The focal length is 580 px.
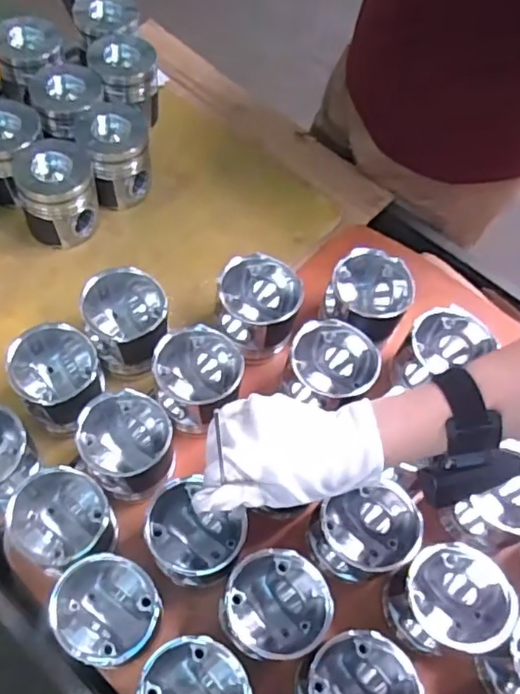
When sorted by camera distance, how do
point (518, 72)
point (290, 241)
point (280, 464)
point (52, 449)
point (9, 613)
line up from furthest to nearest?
point (290, 241) > point (518, 72) > point (52, 449) > point (9, 613) > point (280, 464)

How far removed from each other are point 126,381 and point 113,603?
26.3 cm

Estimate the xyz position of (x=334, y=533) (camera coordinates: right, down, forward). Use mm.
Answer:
(69, 179, 536)

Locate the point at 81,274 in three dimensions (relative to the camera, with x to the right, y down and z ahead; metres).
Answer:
(-0.231, -0.086, 0.750)

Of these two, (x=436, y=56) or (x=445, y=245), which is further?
(x=445, y=245)

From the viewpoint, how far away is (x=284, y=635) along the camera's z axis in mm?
514

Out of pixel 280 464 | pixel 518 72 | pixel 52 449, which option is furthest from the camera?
pixel 518 72

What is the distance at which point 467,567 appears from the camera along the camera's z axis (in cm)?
53.0

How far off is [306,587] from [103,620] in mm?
196

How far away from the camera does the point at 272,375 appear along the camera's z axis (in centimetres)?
71.3

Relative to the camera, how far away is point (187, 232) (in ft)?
2.660

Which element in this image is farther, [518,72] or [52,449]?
[518,72]

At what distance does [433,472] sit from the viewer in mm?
447

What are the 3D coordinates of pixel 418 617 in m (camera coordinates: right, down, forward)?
(0.141, 0.243, 0.499)

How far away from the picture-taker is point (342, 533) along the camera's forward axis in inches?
21.08

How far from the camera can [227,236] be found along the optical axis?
818mm

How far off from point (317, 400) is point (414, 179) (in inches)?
14.62

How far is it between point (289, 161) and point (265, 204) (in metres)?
0.084

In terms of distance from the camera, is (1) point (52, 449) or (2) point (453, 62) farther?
(2) point (453, 62)

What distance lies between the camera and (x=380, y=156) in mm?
854

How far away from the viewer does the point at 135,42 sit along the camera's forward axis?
86.5 cm

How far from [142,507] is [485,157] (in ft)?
1.945

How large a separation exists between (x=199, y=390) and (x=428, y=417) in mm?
300
